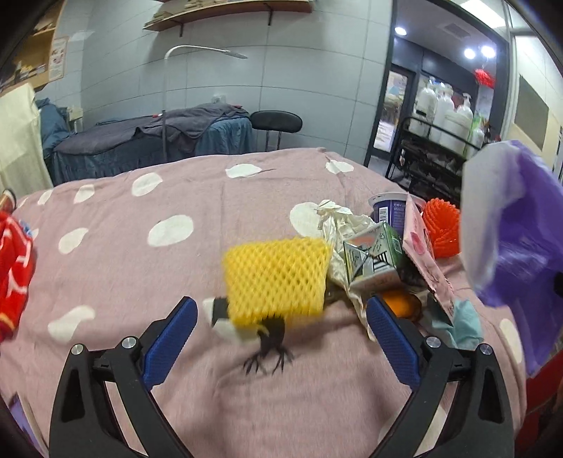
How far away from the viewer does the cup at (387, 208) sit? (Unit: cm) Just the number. 26.6
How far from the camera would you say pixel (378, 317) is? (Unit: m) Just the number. 0.096
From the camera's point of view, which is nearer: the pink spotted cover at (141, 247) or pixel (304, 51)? pink spotted cover at (141, 247)
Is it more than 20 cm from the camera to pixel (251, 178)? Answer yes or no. yes
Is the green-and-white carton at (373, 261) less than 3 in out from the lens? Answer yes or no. no
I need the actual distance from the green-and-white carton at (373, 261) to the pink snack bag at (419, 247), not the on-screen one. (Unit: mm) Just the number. 40
